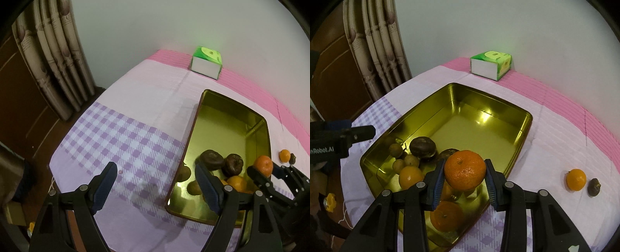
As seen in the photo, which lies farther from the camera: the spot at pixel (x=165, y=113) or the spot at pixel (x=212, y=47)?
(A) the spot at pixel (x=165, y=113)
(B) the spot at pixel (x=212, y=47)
(B)
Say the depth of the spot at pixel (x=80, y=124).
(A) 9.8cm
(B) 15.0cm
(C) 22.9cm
(C)
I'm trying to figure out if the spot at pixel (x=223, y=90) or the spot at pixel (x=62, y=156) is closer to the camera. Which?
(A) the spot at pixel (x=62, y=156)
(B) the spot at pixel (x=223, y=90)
(A)
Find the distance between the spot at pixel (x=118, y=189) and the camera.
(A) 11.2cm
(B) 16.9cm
(B)
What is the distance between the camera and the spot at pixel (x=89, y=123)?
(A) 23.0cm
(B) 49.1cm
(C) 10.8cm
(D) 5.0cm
(A)
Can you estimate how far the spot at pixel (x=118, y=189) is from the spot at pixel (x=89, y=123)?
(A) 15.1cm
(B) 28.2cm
(A)
